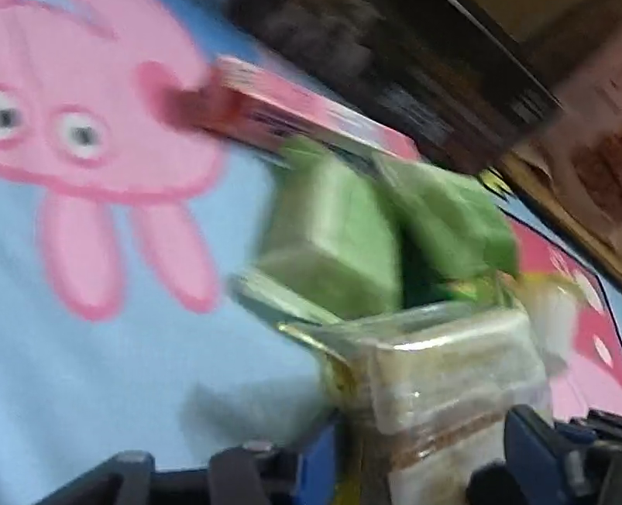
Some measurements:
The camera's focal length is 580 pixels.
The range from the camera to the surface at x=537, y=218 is 44.3 cm.
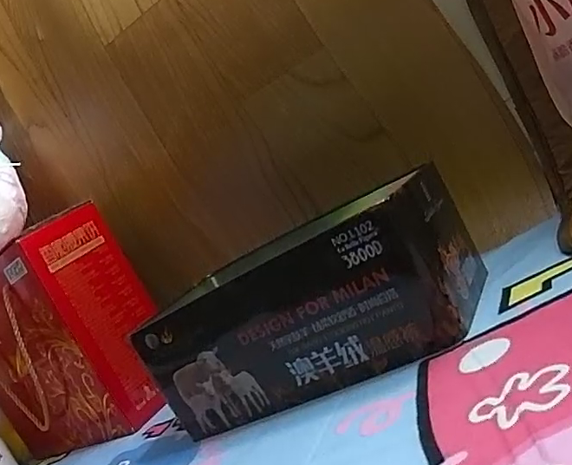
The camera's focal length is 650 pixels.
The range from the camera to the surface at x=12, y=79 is 61.4 cm.
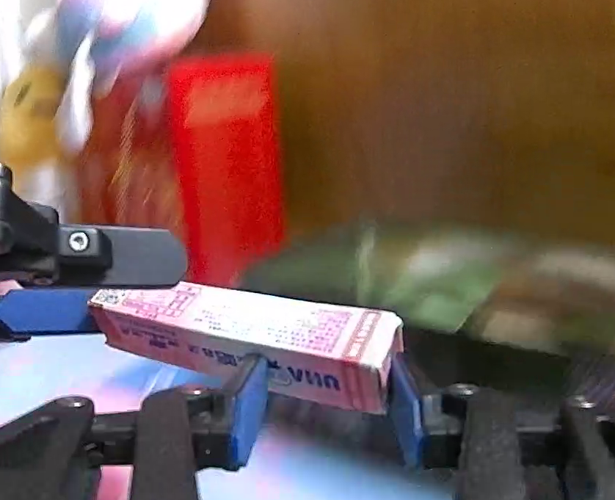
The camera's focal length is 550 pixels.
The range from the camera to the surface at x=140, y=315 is 16.8 cm.
